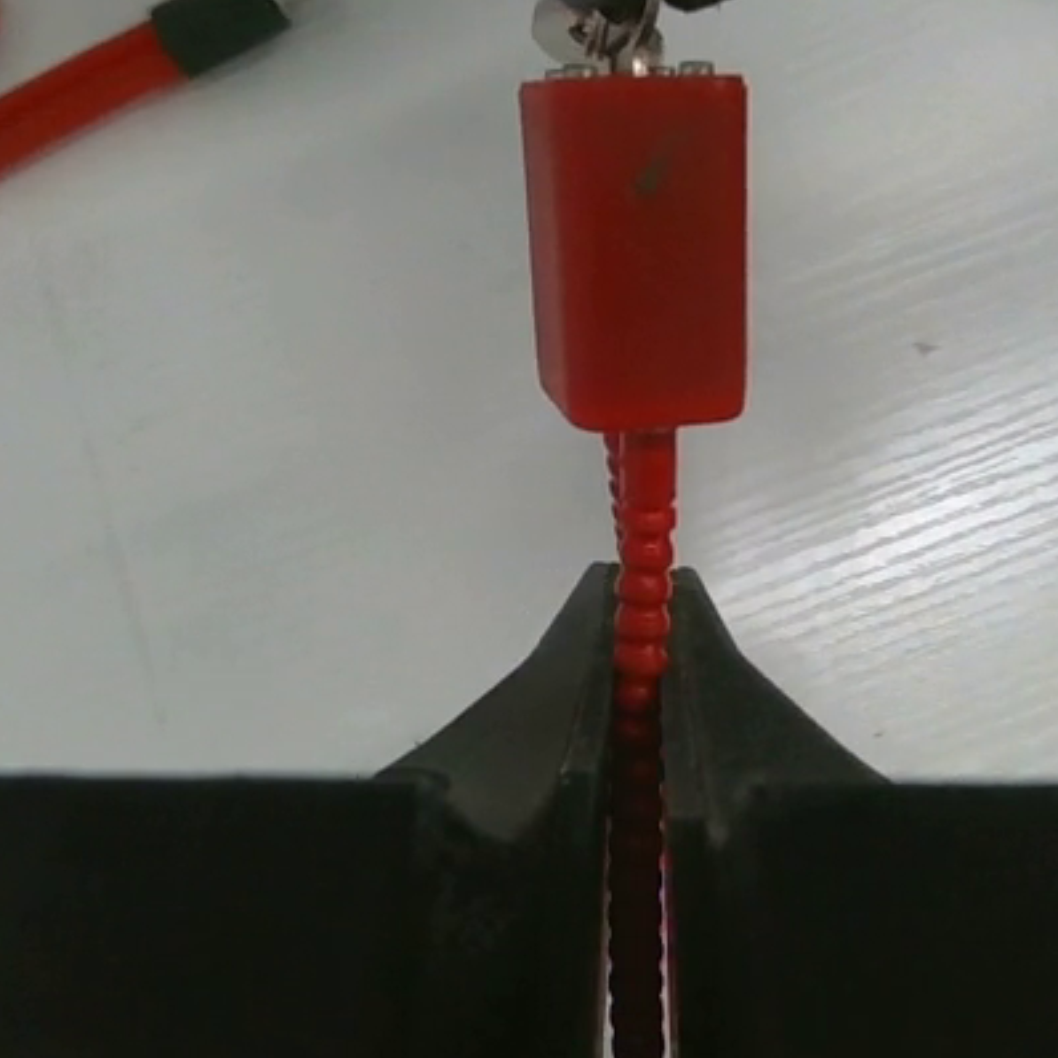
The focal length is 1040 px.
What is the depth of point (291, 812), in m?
0.034
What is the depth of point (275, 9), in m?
0.223
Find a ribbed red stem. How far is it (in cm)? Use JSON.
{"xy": [641, 490], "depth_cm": 9.9}
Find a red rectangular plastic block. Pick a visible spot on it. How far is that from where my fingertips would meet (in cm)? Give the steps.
Where the fingertips would meet: pixel (636, 588), depth ≈ 14.9 cm
Red rectangular plastic block: pixel (636, 158), depth ≈ 8.6 cm
Ahead = object depth - fingertip depth = 8.6 - 14.9 = -6.3 cm
Right of the fingertips ≈ 0.2 cm
Down from the fingertips ≈ -4.4 cm
Distance = √(ahead² + right² + down²) = √((-6.3)² + 0.2² + (-4.4)²) = 7.7 cm
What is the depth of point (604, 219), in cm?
8.8
